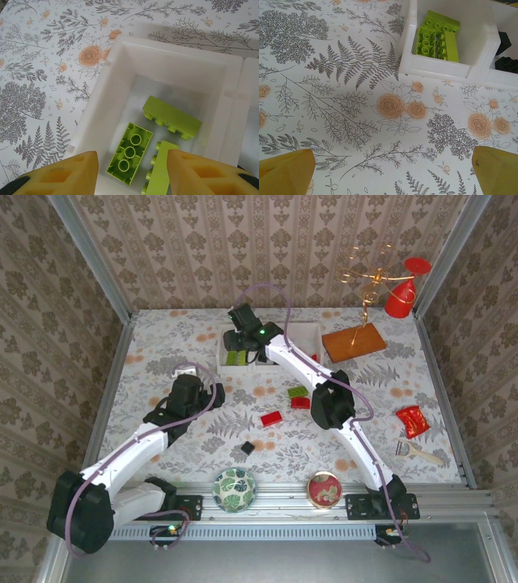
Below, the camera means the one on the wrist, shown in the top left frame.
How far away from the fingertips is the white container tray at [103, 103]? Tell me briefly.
The white container tray at [103, 103] lies roughly 7.9 centimeters from the fingertips.
